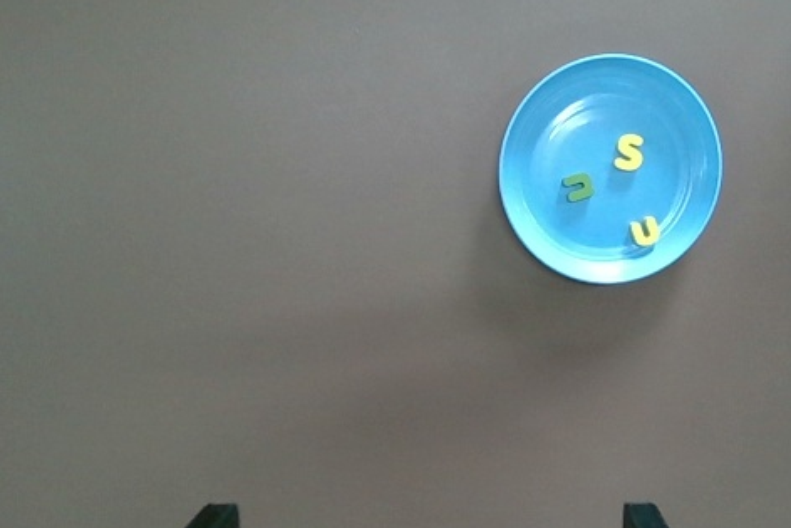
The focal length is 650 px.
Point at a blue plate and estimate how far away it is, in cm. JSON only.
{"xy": [567, 129], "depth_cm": 57.1}
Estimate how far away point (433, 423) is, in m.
0.612
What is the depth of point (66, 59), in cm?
53.7
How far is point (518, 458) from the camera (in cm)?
62.4
